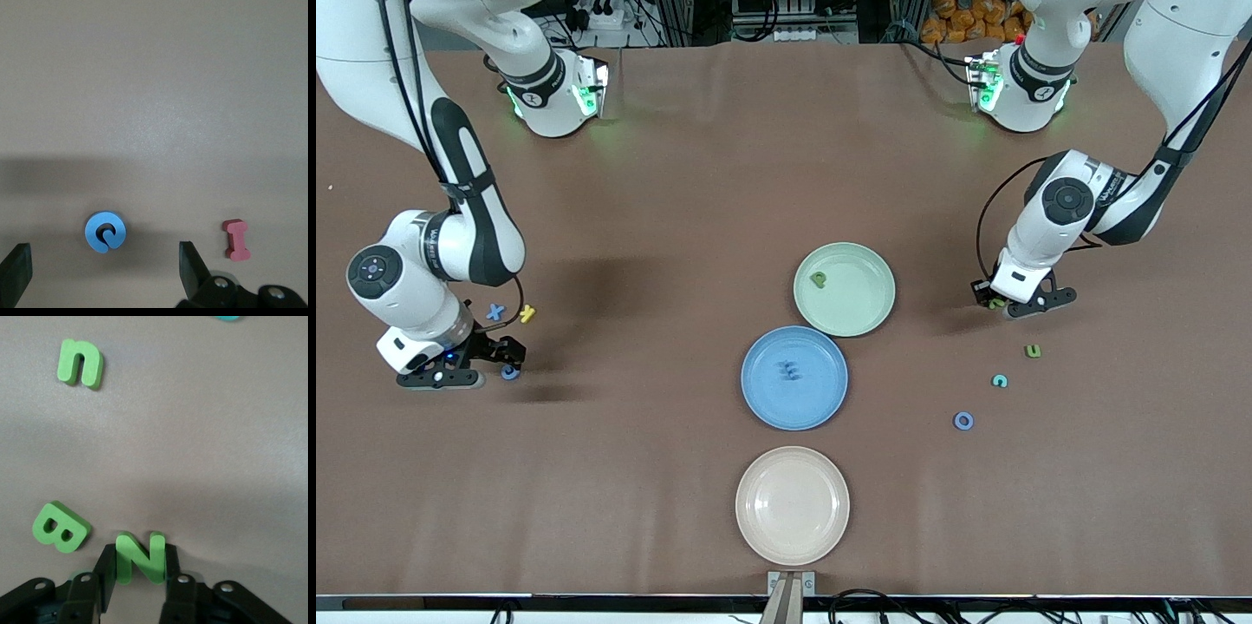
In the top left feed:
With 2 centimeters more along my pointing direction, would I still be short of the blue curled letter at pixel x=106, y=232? Yes
